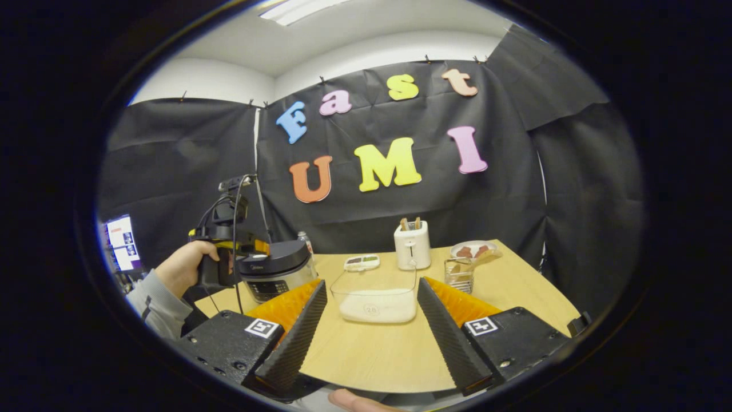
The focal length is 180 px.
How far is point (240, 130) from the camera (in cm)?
111.2
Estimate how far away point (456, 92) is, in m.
0.823
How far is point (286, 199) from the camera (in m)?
1.129
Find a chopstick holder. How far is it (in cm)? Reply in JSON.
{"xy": [459, 275], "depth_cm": 39.7}
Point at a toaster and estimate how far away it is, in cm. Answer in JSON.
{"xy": [412, 245], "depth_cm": 63.8}
